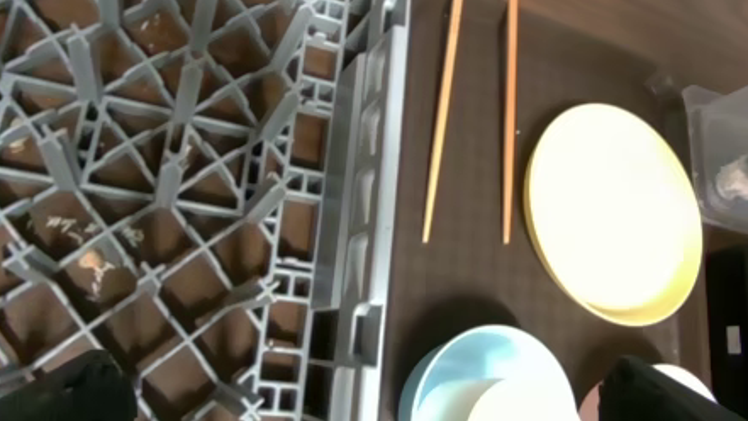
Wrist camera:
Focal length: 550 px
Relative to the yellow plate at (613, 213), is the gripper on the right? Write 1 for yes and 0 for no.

0

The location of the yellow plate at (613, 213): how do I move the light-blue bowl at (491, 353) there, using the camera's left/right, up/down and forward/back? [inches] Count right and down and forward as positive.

5.1, -3.4, 4.4

